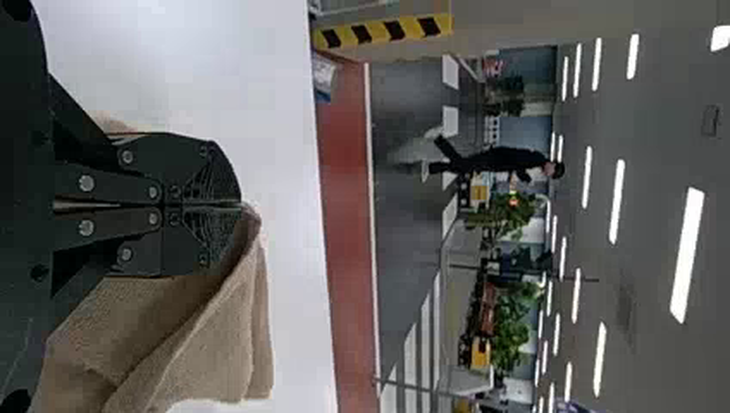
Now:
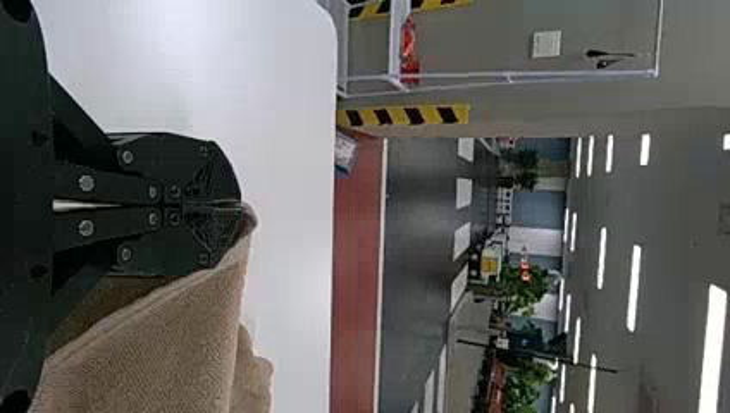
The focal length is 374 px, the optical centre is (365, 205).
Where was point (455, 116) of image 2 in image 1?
[437, 26]
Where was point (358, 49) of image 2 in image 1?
out of view
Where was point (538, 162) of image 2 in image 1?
[524, 87]
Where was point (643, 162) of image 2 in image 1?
[630, 74]
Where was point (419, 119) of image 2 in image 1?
[399, 33]
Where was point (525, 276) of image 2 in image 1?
[513, 200]
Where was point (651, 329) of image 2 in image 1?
[632, 238]
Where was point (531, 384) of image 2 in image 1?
[520, 302]
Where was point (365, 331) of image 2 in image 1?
[361, 258]
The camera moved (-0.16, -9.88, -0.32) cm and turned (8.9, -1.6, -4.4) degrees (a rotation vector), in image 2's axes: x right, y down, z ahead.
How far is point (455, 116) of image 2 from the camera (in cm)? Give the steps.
In image 1: (437, 26)
Lens distortion: small
Corrected for the turn = (437, 26) rotated by (-8.9, 1.6, 4.4) degrees = (454, 98)
Shift in y = 98 - 116 = -18 px
Pixels from centre = 98 - 205 = -107 px
Depth = (focal length × move down - pixels from centre × move ahead) / shift = (374 × (-9.88) - (-107) × (-0.32)) / (-18) = (-3695.12 - 34.24) / (-18) = -3729.36 / (-18) = 207.2 cm
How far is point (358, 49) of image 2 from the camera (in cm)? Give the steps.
In image 1: out of view, so can't triangulate
Estimated depth ≈ 223.9 cm
